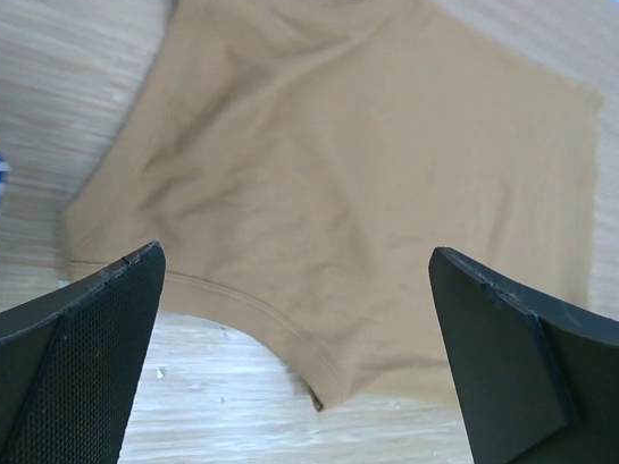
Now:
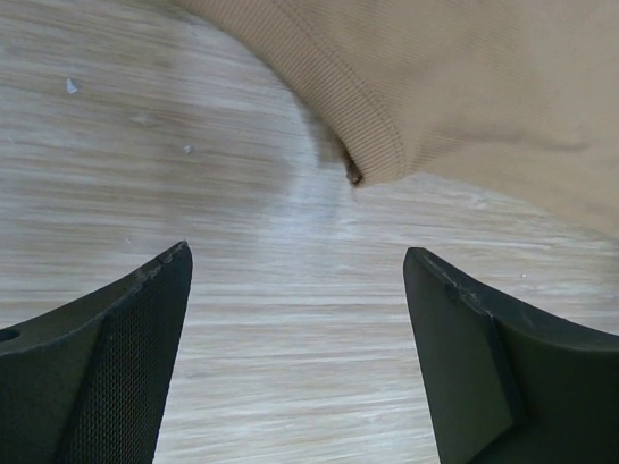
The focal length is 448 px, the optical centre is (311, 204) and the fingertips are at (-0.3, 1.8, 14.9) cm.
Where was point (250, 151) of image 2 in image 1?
[255, 396]
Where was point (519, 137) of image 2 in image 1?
[411, 362]
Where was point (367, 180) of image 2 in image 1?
[326, 406]
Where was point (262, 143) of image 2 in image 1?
[261, 390]
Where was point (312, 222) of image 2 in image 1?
[293, 436]
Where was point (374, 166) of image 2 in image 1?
[328, 396]
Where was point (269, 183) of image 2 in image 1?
[266, 414]
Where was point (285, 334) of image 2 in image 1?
out of view
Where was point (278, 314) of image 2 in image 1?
out of view
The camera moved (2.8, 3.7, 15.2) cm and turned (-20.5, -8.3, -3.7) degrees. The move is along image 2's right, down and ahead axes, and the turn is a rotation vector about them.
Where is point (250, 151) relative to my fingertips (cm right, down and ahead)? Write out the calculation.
In image 1: (255, 396)
Lens distortion: small
Without the rotation = (255, 396) rotated by (20.5, 8.3, 3.7) degrees = (316, 223)
Parallax in y = 223 − 151 = 72 px
Pixels from centre = 223 − 204 = 19 px
Depth = (focal length × move down − pixels from centre × move ahead) ÷ parallax = (448 × 3.7 − 19 × 15.2) ÷ 72 = (1657.6 − 288.8) ÷ 72 = 1368.8 ÷ 72 = 19.0 cm
Right of the camera = (x − centre x) × depth ÷ focal length = (250 − 311) × 19.0 ÷ 448 = -2.6 cm
Down from the camera = (y − centre y) × depth ÷ focal length = (151 − 204) × 19.0 ÷ 448 = -2.2 cm
From the fingertips = (right, down, depth) − fingertips = (-2.6, -2.2, 19.0) − (-0.3, 1.8, 14.9) = (-2.3, -4.0, 4.1) cm
Between the fingers? no
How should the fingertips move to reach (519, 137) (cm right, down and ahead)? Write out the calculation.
In image 1: (411, 362)
Lens distortion: small
Without the rotation = (411, 362) rotated by (20.5, 8.3, 3.7) degrees = (469, 206)
Parallax in y = 206 − 137 = 69 px
Pixels from centre = 206 − 204 = 2 px
Depth = (focal length × move down − pixels from centre × move ahead) ÷ parallax = (448 × 3.7 − 2 × 15.2) ÷ 69 = (1657.6 − 30.4) ÷ 69 = 1627.2 ÷ 69 = 23.6 cm
Right of the camera = (x − centre x) × depth ÷ focal length = (519 − 311) × 23.6 ÷ 448 = 11.0 cm
Down from the camera = (y − centre y) × depth ÷ focal length = (137 − 204) × 23.6 ÷ 448 = -3.5 cm
From the fingertips = (right, down, depth) − fingertips = (11.0, -3.5, 23.6) − (-0.3, 1.8, 14.9) = (11.3, -5.3, 8.7) cm
Between the fingers? no
